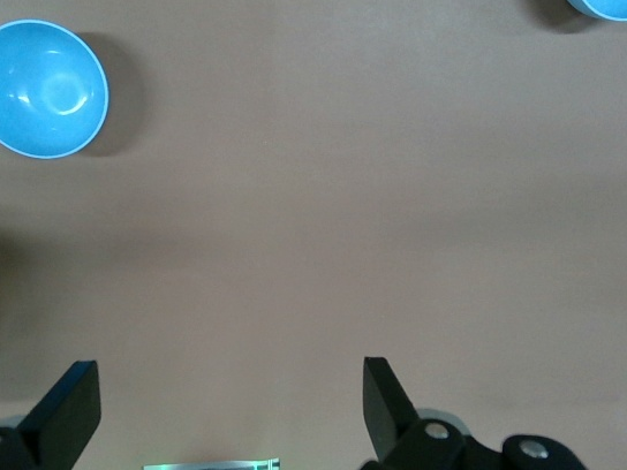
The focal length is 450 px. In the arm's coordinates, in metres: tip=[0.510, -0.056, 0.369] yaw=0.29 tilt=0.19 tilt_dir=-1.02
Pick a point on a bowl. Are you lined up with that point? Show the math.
Bowl: at (39, 95)
Spot straight below the gripper: (236, 164)
Error right in the image ≈ -0.212 m
Error up in the image ≈ 0.086 m
Image right, in the arm's axes = (cos(yaw), sin(yaw)) = (cos(0.29), sin(0.29)) = (0.958, 0.286)
Image up, in the arm's axes = (-sin(yaw), cos(yaw)) = (-0.286, 0.958)
Move = error right * image right + error up * image up = -0.212 * (0.958, 0.286) + 0.086 * (-0.286, 0.958) = (-0.228, 0.022) m
Goal = tip + move = (0.510, -0.056) + (-0.228, 0.022) = (0.282, -0.034) m
Distance to move = sqrt((-0.228)^2 + 0.022^2) = 0.229 m
Lined up (within 0.02 m)? 0.229 >= 0.02, so no
